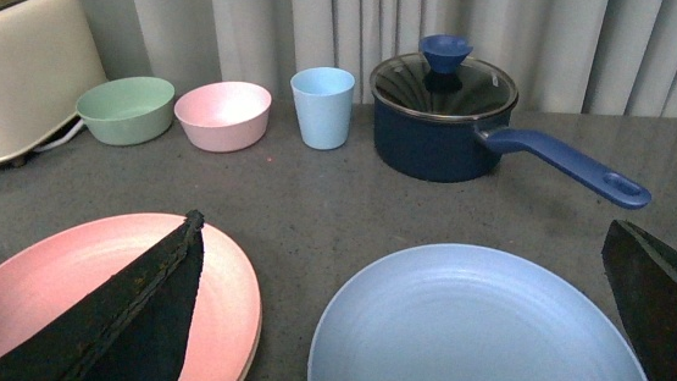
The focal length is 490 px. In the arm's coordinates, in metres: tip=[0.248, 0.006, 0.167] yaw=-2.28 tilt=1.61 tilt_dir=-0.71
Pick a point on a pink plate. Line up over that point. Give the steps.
Pink plate: at (54, 272)
Spot straight below the gripper: below the image
Gap right in the image ≈ -0.274 m
Gap up in the image ≈ 0.222 m
Image right, in the arm's axes = (cos(yaw), sin(yaw)) = (cos(-2.28), sin(-2.28)) = (-0.651, -0.759)
Image up, in the arm's axes = (-sin(yaw), cos(yaw)) = (0.759, -0.651)
Move = gap right × image right + gap up × image up = -0.274 × (-0.651, -0.759) + 0.222 × (0.759, -0.651) = (0.347, 0.063) m
Goal = tip + move = (0.248, 0.006) + (0.347, 0.063) = (0.595, 0.069) m
Distance to move = √(0.347² + 0.063²) = 0.353 m
Lined up before moving (within 0.02 m)? 0.353 ≥ 0.02, so no
